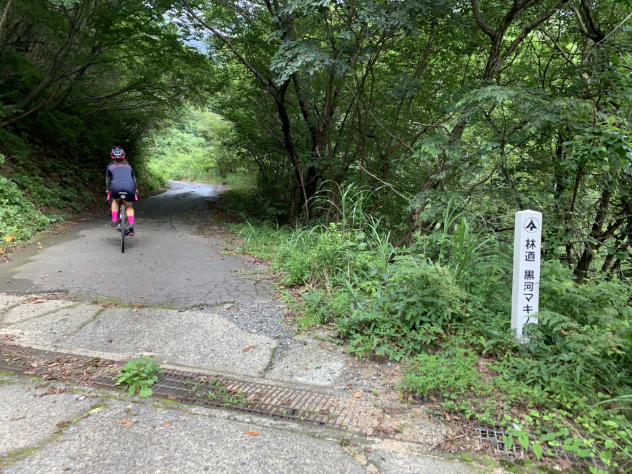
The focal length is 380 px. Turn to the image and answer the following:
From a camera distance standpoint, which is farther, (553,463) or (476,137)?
(476,137)

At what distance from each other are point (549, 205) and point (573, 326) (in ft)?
8.99

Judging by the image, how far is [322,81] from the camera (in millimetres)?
9141

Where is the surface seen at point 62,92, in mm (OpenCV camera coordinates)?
(-7393, -4209, 11047)

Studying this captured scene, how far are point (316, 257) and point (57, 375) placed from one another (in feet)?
10.3

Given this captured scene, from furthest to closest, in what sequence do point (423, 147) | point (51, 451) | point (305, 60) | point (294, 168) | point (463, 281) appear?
point (294, 168) > point (305, 60) > point (423, 147) > point (463, 281) > point (51, 451)

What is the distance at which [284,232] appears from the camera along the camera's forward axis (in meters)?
9.20

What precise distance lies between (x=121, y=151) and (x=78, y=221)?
156 inches

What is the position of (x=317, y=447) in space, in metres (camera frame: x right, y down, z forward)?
(0.01, 1.32, 2.38)

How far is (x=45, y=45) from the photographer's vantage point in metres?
10.4

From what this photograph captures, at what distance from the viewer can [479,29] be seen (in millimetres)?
7270

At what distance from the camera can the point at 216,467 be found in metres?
2.19

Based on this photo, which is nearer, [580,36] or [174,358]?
[174,358]

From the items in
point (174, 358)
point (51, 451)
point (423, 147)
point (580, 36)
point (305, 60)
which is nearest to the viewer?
point (51, 451)

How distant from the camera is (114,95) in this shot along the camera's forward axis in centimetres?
1292

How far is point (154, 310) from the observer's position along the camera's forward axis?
4.47m

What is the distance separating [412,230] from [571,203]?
7.09ft

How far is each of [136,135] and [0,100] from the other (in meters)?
9.02

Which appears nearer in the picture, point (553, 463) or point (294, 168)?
point (553, 463)

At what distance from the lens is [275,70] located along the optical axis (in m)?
6.28

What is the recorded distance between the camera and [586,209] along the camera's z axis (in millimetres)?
5422

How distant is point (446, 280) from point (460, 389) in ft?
3.61

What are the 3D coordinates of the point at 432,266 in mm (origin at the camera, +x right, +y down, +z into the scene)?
(1204, 302, 3908)
